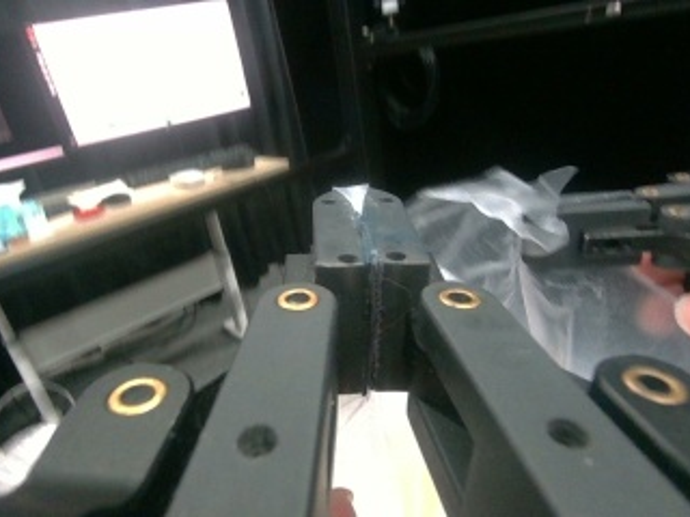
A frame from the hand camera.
(1) Report the depth value at the spot at pixel column 240, row 248. (Unit: cm)
Solution: 207.9 cm.
(2) Of the spot at pixel column 678, row 136 and the spot at pixel column 613, row 369, which is a longer way from the camera?
Solution: The spot at pixel column 678, row 136.
(3) Who is nearer to the camera, the spot at pixel column 182, row 444 or the spot at pixel column 397, row 63?
Solution: The spot at pixel column 182, row 444.
(4) Can you tell me which is farther away, the spot at pixel column 244, row 192 or the spot at pixel column 462, row 399?
Solution: The spot at pixel column 244, row 192.
